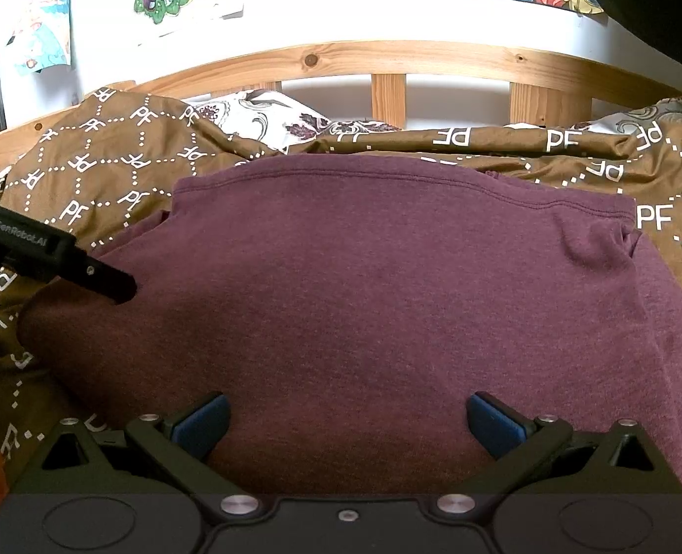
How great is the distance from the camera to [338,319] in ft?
0.616

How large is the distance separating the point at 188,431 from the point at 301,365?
0.256 feet

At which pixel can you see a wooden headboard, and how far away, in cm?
[394, 62], 44.1 cm

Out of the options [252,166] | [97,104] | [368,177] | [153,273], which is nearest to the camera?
[153,273]

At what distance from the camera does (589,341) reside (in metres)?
0.154

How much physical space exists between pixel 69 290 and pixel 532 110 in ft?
1.793

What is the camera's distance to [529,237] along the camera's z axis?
0.733 feet

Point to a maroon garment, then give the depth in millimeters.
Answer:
(394, 305), 195 millimeters

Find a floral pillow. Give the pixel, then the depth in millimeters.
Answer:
(265,116), 477 millimeters

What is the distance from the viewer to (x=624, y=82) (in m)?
0.344

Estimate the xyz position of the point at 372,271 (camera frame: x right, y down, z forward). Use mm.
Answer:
(19, -3, 214)

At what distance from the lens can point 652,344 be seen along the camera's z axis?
13.2 cm

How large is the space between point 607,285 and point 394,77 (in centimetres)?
40.4

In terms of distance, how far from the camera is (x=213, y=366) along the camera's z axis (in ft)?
0.545

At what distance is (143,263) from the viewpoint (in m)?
0.237

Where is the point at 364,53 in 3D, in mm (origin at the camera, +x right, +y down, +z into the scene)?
(30, -314, 445)

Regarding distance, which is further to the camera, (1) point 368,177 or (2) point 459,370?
(1) point 368,177

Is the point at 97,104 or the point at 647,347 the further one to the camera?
the point at 97,104

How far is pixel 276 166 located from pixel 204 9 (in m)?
0.493

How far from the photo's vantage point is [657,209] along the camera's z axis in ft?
0.675
